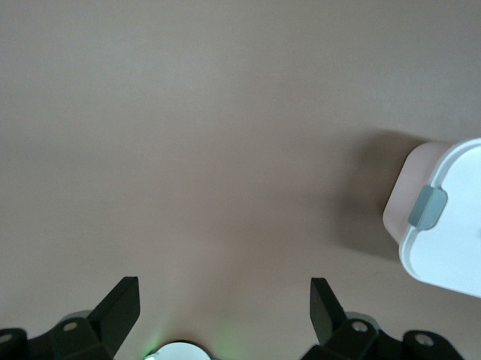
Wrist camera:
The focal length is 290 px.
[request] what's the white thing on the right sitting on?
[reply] it's sitting on a plain greyish surface.
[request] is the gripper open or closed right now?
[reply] it's open
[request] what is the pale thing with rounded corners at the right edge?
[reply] it looks like a lidded storage container with a clip on its side.
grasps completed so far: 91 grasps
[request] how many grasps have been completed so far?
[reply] 91 grasps have been completed so far.
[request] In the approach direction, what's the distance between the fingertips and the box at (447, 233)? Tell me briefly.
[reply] I'd say 274 mm.
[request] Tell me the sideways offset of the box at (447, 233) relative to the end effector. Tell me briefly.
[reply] It's 322 mm to the right.
